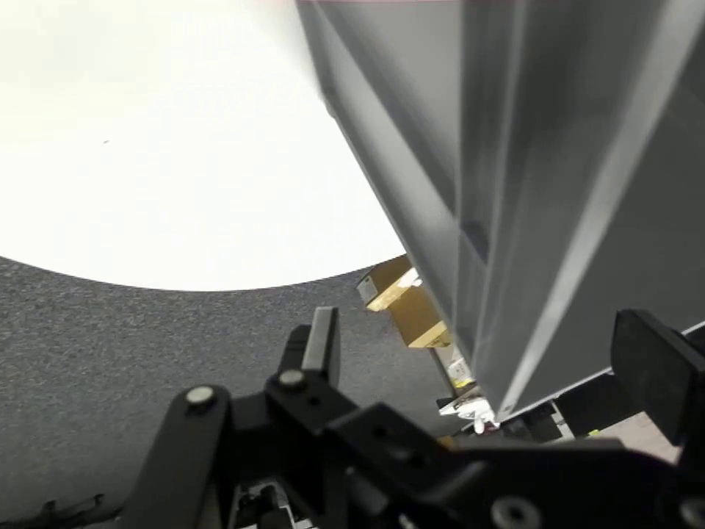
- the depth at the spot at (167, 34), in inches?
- approximately 19.6 in
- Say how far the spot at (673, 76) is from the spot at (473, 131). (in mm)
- approximately 102 mm
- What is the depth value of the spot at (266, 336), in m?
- approximately 2.753 m
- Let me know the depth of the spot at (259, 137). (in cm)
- approximately 64.1 cm
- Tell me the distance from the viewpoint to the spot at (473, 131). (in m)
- approximately 0.209 m
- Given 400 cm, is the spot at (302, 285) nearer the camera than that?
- yes
